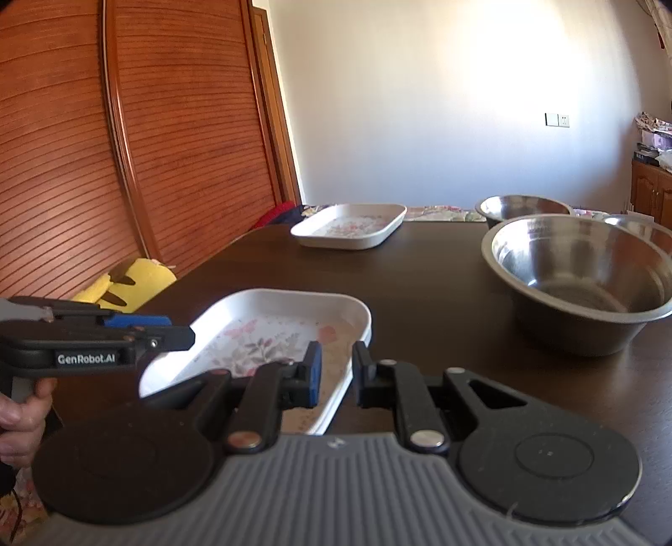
Prompt: Hey, which is nearer the camera, the point at (426,39) or the point at (476,213)?
Response: The point at (476,213).

Prompt: What is the depth value of the point at (326,108)? Measure in m. Roughly is fine.
Response: Around 2.0m.

Prompt: is the camera less than 0.07m away from the point at (597,360)
(Y/N)
Response: N.

Prompt: What's the camera depth reading for the point at (279,12)? Measure in m. Roughly is fine.
Response: Around 1.8m.

Prompt: Please report the distance between the lens and the point at (234,136). Measure in m. Roughly is fine.
Response: Around 1.1m.

Prompt: Find the distance between the point at (234,136) and the point at (597,360). Measure in m. Roughly is fine.
Response: Around 1.3m.

